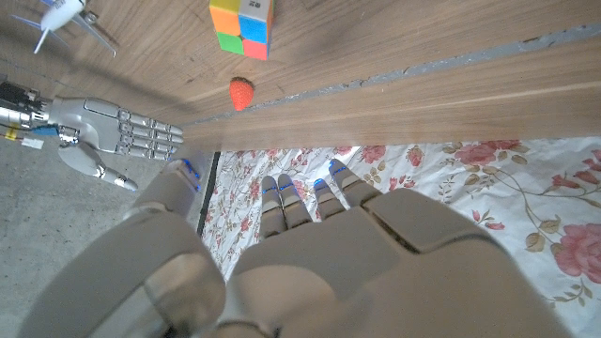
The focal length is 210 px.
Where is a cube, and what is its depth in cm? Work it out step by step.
Location: (228, 23)
Endpoints: (211, 17), (238, 17)
Size in pixels = 238 − 211 = 27 px
Real size ≈ 2.5 cm
Distance from the camera = focal length × real size / size in pixels = 210 × 2.5 / 27 = 19.4 cm
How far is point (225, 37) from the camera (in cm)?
20.3
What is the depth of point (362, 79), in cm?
30.5
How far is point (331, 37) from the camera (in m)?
0.243
